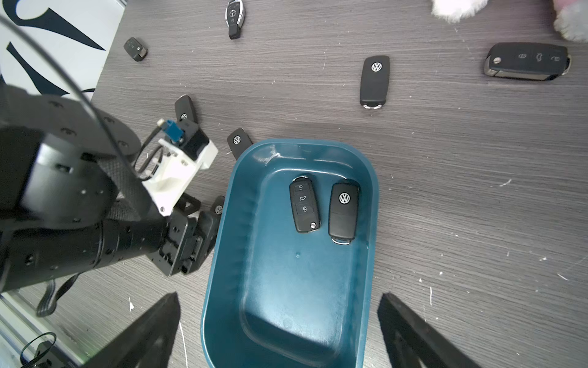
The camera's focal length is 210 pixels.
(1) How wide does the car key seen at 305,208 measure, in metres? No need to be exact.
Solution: about 0.03 metres
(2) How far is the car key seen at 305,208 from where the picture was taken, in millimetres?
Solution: about 260 millimetres
